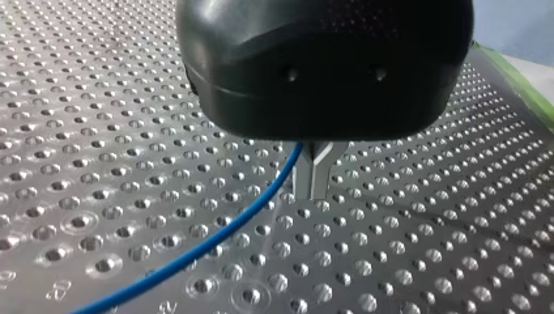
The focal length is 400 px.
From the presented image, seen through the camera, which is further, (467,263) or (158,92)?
(158,92)

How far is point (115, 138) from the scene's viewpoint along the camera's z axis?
0.234 meters

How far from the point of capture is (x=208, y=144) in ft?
0.812

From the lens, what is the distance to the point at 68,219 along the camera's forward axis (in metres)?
0.175

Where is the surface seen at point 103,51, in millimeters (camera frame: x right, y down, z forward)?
(-146, -96, 327)

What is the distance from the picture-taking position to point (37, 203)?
17.9 cm

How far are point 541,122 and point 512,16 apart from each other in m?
0.496

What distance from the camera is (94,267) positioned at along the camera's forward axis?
0.518 ft

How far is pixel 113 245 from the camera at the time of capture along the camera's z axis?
169mm

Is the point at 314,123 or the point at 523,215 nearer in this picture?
the point at 314,123

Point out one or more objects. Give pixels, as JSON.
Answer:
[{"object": "blue cable", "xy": [216, 236]}]

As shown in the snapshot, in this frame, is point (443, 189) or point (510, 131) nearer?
point (443, 189)

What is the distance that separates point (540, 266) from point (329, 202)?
4.76 inches

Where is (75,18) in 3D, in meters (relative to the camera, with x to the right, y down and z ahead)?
(-0.196, -0.143, 0.379)

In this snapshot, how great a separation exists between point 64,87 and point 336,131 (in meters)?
0.239

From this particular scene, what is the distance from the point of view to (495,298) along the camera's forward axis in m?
0.192

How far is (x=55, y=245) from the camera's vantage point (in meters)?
0.162

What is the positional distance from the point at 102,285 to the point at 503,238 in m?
0.216
